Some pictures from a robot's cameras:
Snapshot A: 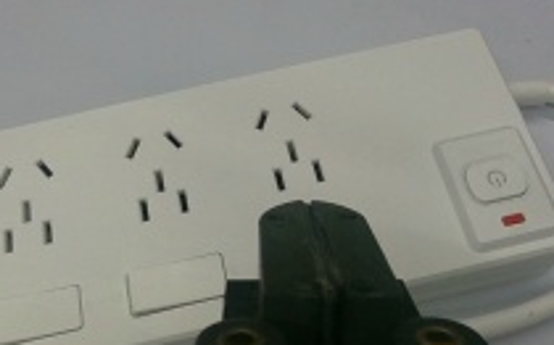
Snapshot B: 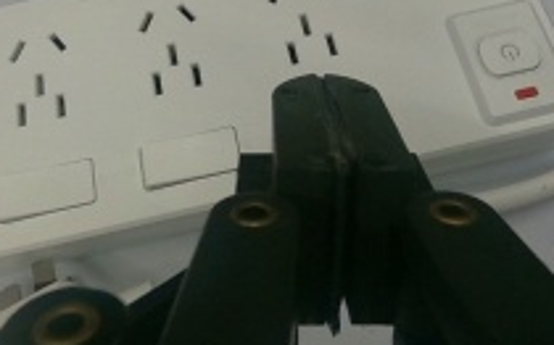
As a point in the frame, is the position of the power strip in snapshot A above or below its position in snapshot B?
Below
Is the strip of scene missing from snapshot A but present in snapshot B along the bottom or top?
Bottom
